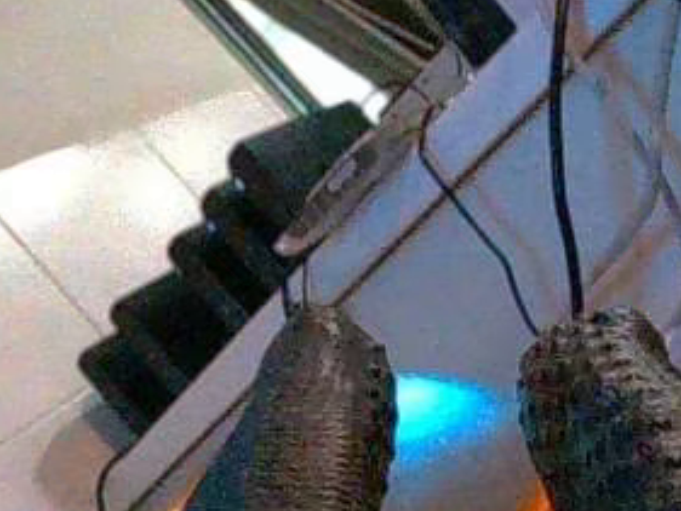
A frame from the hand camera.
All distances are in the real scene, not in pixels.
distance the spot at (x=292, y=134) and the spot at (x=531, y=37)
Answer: 28.6 cm.
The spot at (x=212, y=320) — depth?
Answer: 86.1 cm.
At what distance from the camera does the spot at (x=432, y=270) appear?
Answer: 64.0 cm.
